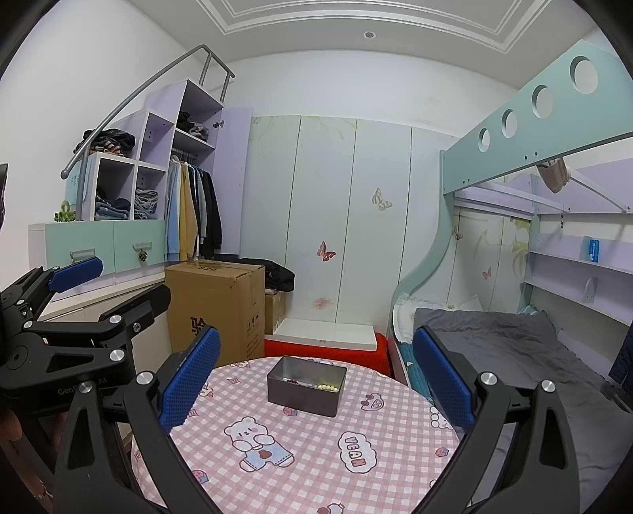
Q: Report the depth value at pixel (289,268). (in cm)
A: I'd say 168.7 centimeters.
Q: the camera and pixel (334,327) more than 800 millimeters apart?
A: yes
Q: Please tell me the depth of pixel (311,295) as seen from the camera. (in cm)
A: Close to 169.0 centimeters.
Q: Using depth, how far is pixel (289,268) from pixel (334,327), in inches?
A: ~19.9 inches
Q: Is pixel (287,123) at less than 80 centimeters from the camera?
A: no
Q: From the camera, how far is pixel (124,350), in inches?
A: About 2.8 inches.
